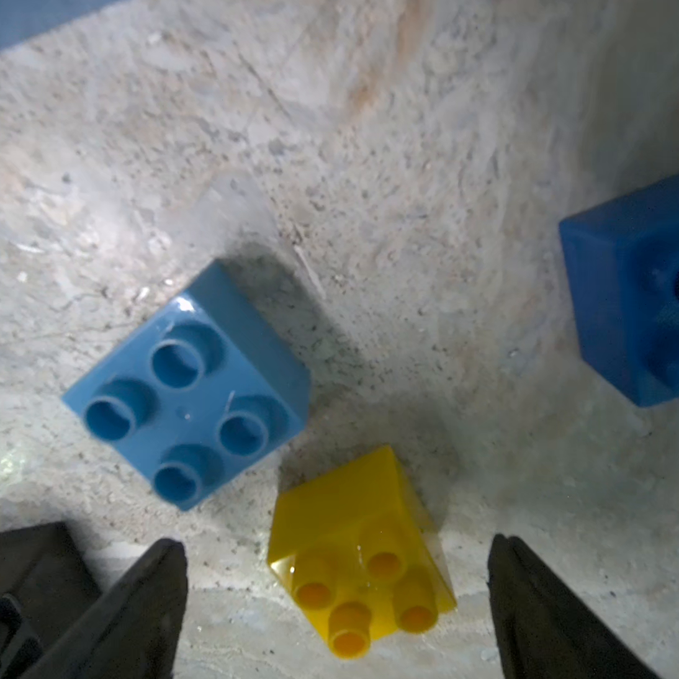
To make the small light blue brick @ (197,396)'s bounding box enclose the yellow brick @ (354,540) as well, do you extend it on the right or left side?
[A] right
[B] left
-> A
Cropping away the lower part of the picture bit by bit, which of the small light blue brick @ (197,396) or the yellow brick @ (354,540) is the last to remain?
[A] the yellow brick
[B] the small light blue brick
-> B
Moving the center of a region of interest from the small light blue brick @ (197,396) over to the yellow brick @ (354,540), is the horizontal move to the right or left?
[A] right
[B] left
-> A
